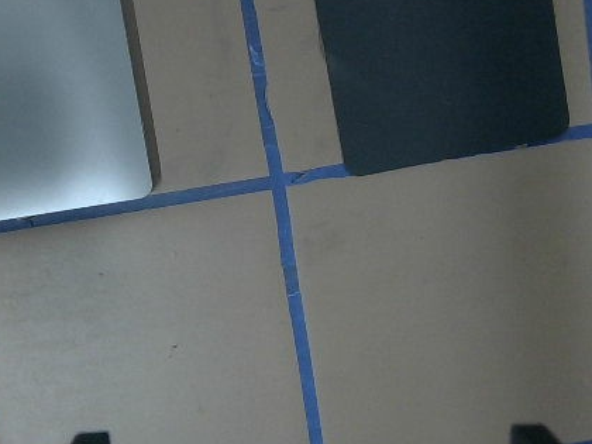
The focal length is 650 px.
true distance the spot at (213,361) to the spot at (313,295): 9.0 cm
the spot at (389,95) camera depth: 46.4 cm
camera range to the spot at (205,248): 47.3 cm
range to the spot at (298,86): 46.0 cm
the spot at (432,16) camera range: 45.7 cm
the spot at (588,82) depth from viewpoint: 47.4 cm
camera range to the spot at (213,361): 48.6 cm
